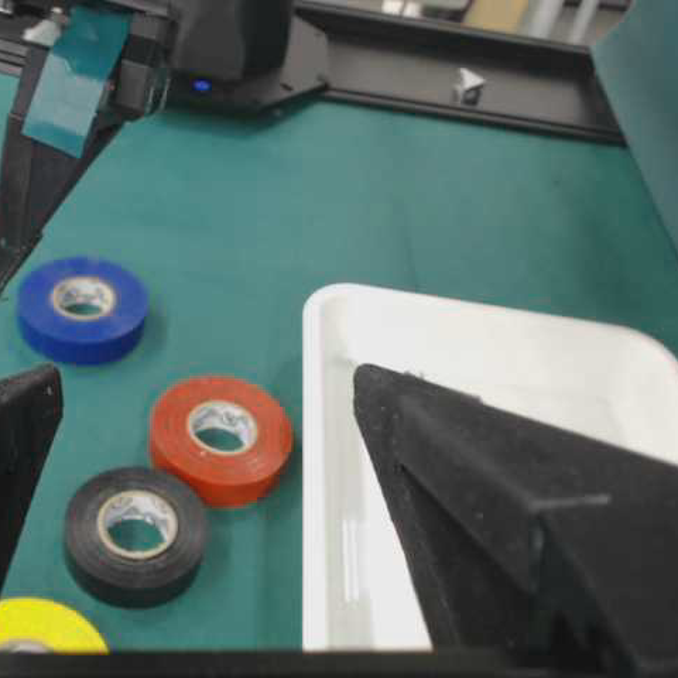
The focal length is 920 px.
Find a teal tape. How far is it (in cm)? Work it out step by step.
Position in the image: (82, 60)
Opposite edges: (45, 63), (103, 86)
Span in pixels = sqrt((103 - 45)^2 + (86 - 63)^2) = 62 px
True span ≈ 2.0 cm
Distance from the camera = focal length * true span / span in pixels = 920 * 2.0 / 62 = 29.7 cm
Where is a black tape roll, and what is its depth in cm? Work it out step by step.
Position in the image: (123, 578)
Opposite edges: (65, 537), (206, 537)
Span in pixels = 206 - 65 = 141 px
True span ≈ 6.2 cm
Distance from the camera = focal length * true span / span in pixels = 920 * 6.2 / 141 = 40.5 cm
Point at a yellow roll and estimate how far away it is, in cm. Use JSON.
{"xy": [26, 625], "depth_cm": 36.7}
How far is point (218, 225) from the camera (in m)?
0.608
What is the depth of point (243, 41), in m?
0.685
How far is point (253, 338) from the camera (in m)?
0.535
